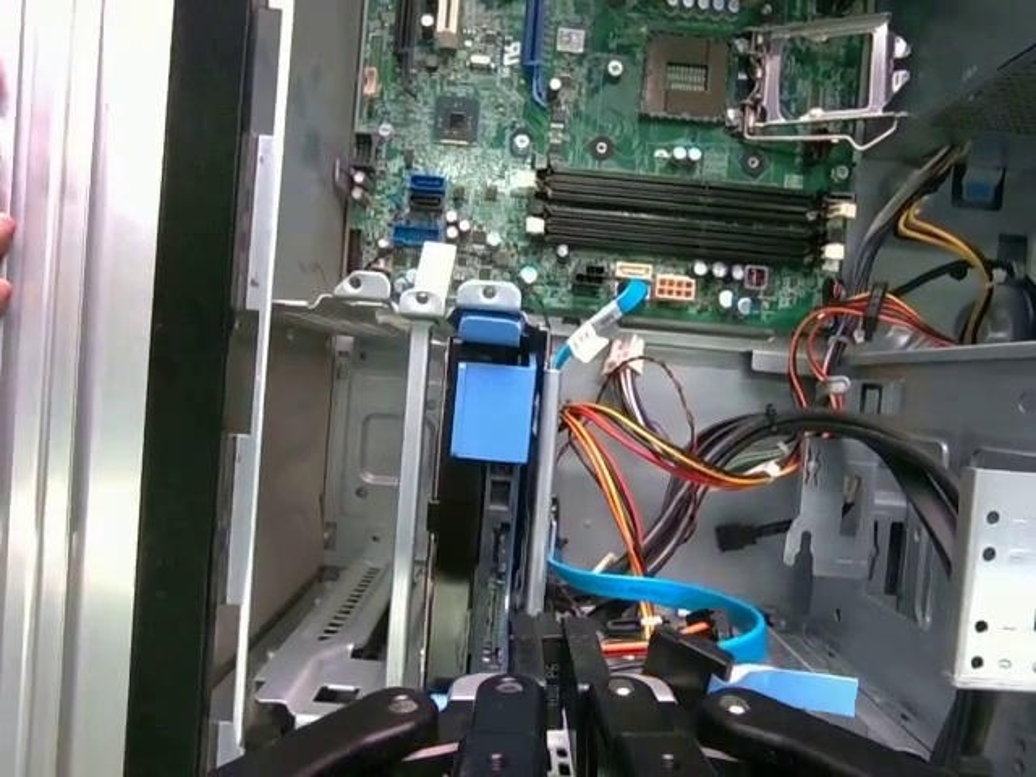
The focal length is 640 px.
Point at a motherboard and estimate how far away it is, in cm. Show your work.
Pixel: (559, 138)
Opposite edges: (350, 160), (852, 166)
Size in pixels = sqrt((852 - 350)^2 + (166 - 160)^2) = 502 px
Actual size ≈ 24.4 cm
Distance from the camera = focal length * actual size / size in pixels = 640 * 24.4 / 502 = 31.1 cm
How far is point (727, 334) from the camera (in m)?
0.32
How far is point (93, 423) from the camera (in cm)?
33.0
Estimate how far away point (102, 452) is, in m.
0.33
